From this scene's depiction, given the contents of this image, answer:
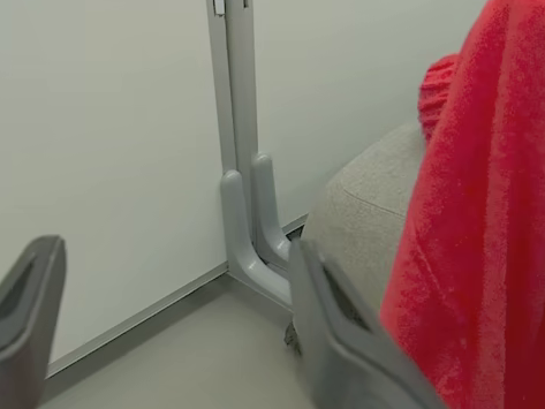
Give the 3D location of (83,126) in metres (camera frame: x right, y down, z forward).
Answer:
(-0.224, -0.095, 0.651)

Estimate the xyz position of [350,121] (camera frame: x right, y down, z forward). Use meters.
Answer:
(0.134, -0.147, 1.055)

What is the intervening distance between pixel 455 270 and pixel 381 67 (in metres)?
0.941

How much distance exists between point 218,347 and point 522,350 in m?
0.731

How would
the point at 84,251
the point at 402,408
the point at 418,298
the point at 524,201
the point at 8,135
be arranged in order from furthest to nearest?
the point at 84,251
the point at 8,135
the point at 418,298
the point at 524,201
the point at 402,408

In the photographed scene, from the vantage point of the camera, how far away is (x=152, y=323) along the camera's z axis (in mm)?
900

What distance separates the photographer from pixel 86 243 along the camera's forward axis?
70.8 centimetres

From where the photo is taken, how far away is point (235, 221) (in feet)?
2.912

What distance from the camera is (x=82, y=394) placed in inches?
30.32

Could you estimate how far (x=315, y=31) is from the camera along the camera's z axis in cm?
90.7

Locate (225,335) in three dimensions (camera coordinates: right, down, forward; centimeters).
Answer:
(-7.3, 20.5, 87.9)

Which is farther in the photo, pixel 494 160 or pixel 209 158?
pixel 209 158

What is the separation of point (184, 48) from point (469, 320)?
0.630 meters

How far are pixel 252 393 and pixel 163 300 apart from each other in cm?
19.1

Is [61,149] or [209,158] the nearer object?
[61,149]

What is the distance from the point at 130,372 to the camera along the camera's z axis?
31.94 inches

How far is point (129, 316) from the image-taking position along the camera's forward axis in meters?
0.806

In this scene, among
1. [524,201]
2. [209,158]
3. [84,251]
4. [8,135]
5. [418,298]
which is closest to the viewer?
[524,201]

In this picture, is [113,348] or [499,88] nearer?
[499,88]

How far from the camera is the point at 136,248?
773mm

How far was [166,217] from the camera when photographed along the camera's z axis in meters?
0.795

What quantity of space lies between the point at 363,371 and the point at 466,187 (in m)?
0.097

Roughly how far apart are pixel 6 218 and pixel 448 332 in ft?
1.840
